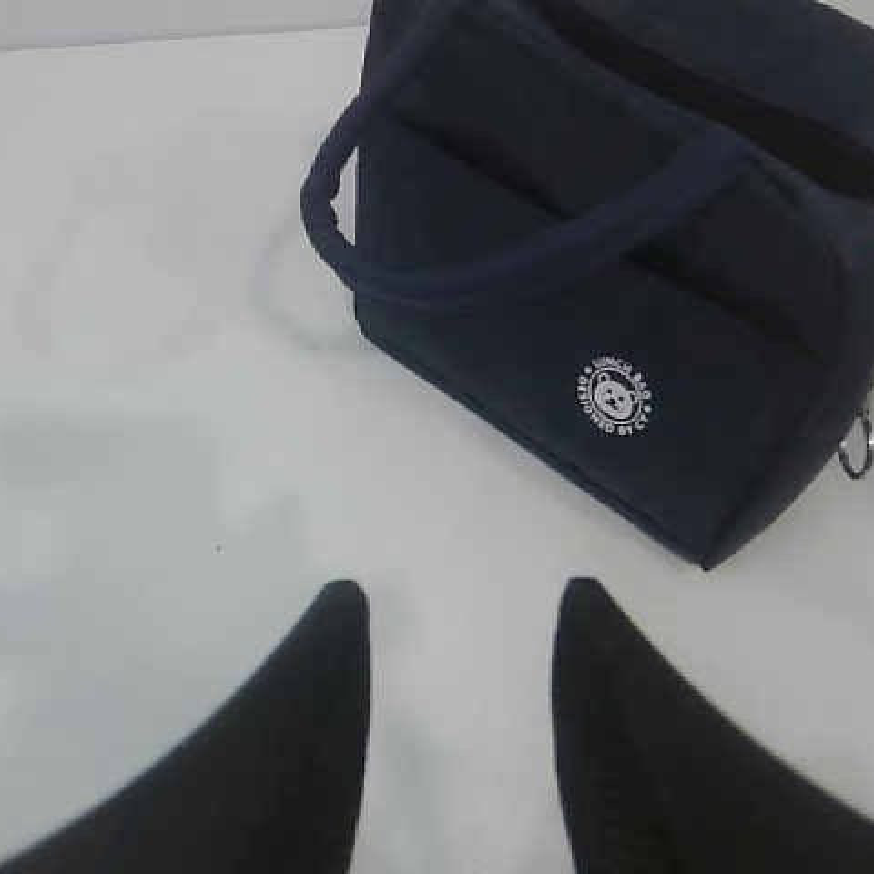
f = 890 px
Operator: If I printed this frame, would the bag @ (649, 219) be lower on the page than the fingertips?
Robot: No.
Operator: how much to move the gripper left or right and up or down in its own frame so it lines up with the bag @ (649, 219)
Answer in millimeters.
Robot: You'd move 65 millimeters right and 27 millimeters up.
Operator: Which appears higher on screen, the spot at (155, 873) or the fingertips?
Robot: In the picture, the fingertips appear higher than the spot at (155, 873).
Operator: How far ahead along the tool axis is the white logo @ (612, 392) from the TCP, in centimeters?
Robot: 26.3 centimeters from the fingertips.
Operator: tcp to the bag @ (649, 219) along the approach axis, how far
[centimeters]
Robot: About 20.5 centimeters along the axis.
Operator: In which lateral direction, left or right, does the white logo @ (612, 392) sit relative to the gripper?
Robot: From what I can see, right.
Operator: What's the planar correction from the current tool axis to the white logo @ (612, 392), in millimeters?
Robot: You'd move 68 millimeters right and 56 millimeters down.
